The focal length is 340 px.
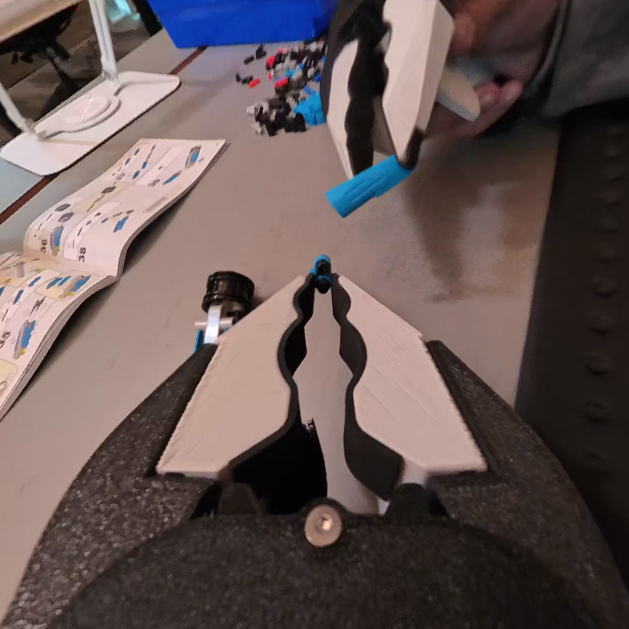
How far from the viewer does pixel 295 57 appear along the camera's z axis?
16.53 inches

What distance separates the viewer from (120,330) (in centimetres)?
24.8

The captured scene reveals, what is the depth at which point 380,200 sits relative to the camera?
0.844 feet

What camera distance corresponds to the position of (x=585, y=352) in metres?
0.147

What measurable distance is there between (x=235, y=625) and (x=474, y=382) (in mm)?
66

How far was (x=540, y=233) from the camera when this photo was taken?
0.680ft

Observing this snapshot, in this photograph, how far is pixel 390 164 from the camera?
0.136 meters

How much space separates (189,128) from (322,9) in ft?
0.751

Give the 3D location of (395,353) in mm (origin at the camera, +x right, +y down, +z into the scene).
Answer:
(22, 11, 91)

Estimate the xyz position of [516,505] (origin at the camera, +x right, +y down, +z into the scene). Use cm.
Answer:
(3.5, 3.3, 5.7)

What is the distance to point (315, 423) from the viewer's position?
0.588ft

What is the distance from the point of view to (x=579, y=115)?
0.236m

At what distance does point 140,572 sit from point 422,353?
2.85 inches

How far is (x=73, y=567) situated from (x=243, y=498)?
0.083 ft

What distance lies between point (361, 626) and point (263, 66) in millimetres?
549

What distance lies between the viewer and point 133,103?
0.462m

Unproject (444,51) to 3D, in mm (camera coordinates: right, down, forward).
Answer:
(53, -106, 131)

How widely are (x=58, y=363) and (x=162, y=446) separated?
0.229 m
